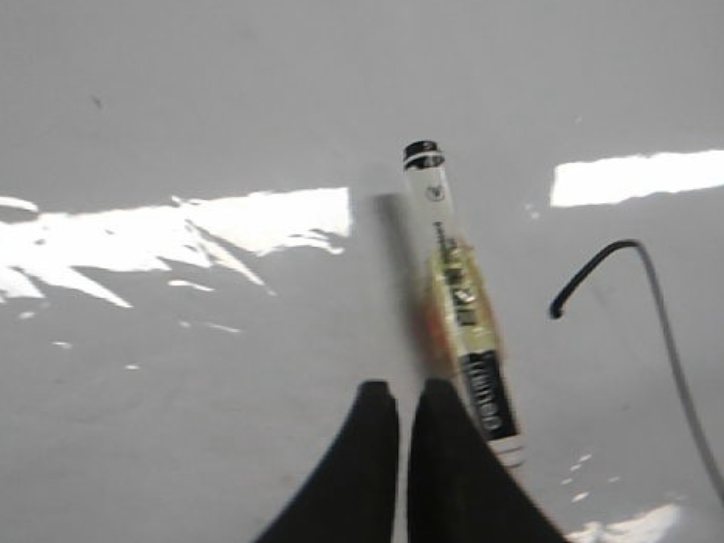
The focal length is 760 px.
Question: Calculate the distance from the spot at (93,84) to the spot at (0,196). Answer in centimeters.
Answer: Roughly 5.0 centimeters

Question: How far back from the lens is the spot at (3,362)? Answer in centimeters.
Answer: Roughly 21.6 centimeters

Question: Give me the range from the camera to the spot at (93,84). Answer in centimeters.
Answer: Roughly 25.8 centimeters

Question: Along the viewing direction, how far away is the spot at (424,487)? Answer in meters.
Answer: Roughly 0.090 meters

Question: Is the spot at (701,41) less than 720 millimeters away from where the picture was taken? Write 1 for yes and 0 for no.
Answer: 1

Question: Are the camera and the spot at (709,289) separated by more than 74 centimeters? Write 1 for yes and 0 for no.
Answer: 0

